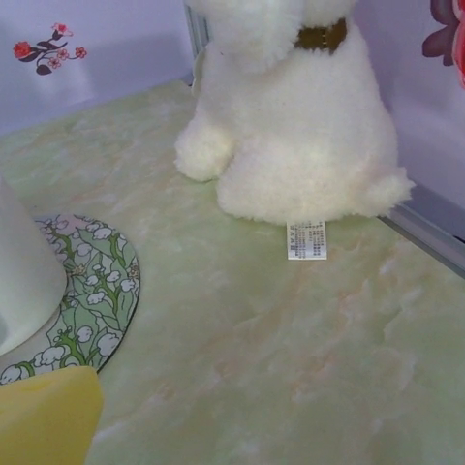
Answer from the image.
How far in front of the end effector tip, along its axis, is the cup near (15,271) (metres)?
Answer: around 0.094 metres
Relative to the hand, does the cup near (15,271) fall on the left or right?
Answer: left
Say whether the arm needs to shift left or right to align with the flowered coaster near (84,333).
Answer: left
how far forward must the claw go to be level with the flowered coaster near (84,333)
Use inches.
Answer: around 4.0 inches
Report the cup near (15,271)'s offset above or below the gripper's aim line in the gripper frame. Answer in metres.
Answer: 0.024 metres down
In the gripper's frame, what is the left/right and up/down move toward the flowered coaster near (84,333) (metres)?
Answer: 0.114 metres to the left; 0.071 metres down
